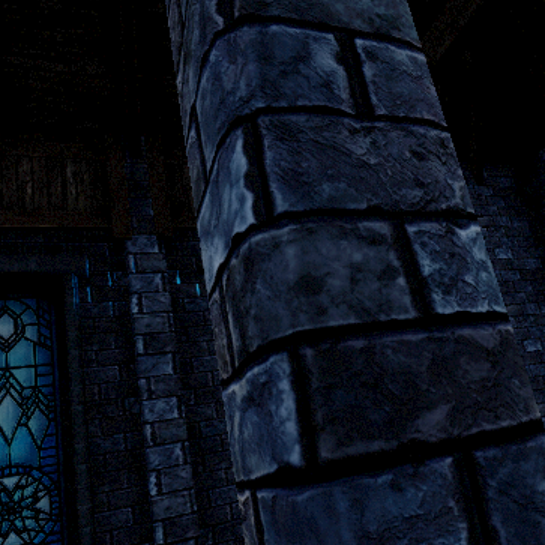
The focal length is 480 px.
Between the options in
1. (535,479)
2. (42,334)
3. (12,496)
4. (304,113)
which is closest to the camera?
(535,479)

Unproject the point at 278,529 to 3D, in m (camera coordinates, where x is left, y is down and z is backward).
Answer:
(-0.01, 0.40, -0.70)

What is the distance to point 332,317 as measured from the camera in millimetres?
729

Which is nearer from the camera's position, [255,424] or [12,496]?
[255,424]

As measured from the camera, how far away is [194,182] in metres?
1.18

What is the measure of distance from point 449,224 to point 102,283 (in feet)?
17.7

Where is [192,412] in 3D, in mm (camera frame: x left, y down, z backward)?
(894, 1617, -5438)

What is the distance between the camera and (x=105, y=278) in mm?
5808

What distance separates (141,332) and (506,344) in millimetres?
4966

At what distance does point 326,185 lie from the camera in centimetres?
83

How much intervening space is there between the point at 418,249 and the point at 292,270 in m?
0.24

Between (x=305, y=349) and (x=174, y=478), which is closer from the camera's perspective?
(x=305, y=349)

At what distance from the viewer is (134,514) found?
4.85 metres

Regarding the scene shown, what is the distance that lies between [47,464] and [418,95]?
539 centimetres

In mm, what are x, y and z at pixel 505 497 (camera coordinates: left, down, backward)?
(-359, 347, -679)

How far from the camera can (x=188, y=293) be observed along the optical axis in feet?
19.7

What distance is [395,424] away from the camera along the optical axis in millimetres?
678

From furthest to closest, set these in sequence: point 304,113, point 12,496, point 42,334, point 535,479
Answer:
point 42,334 > point 12,496 > point 304,113 > point 535,479

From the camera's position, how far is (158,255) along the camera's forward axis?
5819 millimetres

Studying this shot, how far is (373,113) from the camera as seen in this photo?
932 millimetres

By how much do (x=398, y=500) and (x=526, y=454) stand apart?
251 millimetres

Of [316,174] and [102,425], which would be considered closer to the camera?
[316,174]

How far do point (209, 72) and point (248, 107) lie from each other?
166 millimetres
